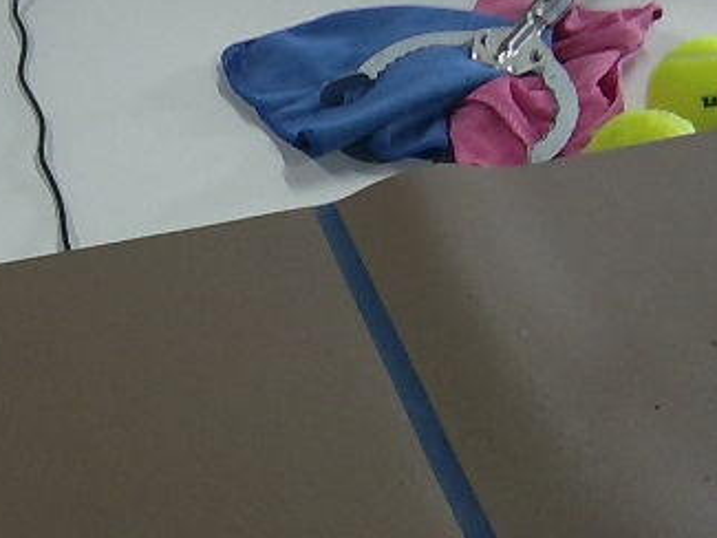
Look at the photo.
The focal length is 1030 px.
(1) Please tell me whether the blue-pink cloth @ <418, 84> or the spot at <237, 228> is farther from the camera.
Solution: the blue-pink cloth @ <418, 84>
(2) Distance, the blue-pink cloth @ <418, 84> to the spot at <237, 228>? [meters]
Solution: roughly 0.248 meters
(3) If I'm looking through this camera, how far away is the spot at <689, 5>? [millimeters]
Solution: roughly 795 millimeters
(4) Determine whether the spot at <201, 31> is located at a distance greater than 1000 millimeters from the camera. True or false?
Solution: false
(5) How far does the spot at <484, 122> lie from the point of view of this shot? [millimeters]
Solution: roughly 659 millimeters
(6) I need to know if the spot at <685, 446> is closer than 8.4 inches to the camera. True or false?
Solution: false
